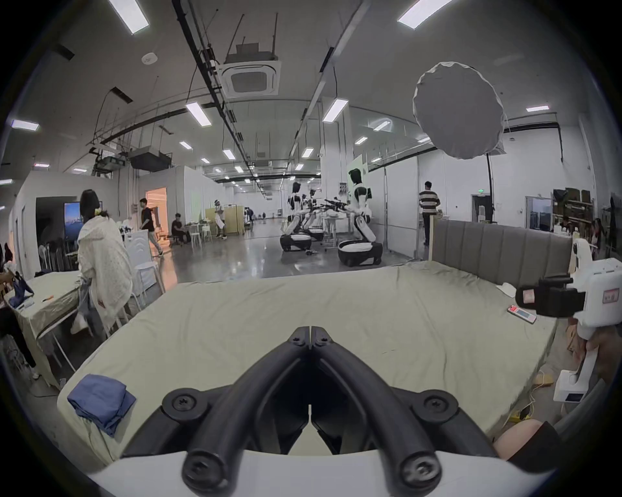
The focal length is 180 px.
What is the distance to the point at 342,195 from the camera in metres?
6.40

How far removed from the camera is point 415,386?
314 mm

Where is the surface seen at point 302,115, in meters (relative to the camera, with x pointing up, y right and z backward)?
(5.392, -0.362, -6.145)

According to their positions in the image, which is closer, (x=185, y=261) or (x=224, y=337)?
(x=224, y=337)

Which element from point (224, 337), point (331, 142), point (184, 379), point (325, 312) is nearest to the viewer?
point (184, 379)

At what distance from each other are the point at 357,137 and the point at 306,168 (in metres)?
2.96

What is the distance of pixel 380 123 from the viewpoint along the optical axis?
6756 mm

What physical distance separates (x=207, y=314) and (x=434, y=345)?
875 mm

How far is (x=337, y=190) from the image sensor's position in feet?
20.74

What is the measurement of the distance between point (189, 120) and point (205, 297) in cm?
799.9

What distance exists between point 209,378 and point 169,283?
2921 millimetres

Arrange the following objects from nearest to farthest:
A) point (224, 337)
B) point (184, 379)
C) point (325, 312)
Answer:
point (184, 379) → point (224, 337) → point (325, 312)

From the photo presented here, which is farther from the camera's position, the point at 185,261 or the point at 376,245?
the point at 185,261

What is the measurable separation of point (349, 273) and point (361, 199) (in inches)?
71.66

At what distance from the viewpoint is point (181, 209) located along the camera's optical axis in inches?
228.57

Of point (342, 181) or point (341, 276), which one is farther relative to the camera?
point (342, 181)

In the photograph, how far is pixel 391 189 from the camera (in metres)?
3.35

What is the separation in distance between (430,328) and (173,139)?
9.85 metres

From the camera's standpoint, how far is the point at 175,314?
0.66m

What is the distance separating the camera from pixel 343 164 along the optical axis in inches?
242.70

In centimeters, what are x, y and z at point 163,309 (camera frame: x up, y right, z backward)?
(-30.0, -74.2, -69.3)

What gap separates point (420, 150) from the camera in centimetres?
754.9

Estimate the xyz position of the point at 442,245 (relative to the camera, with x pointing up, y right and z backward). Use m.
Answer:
(0.031, 1.035, -1.224)
